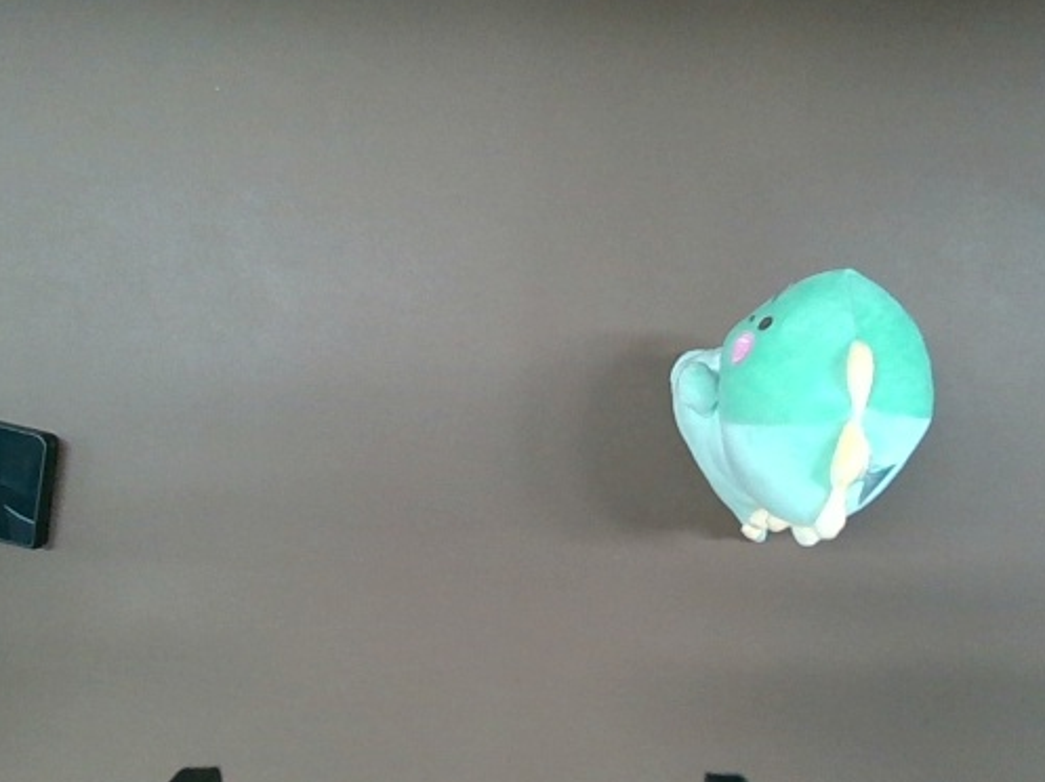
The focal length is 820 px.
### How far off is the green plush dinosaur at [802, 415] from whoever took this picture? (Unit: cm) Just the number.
39

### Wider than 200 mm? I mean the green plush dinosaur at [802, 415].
No

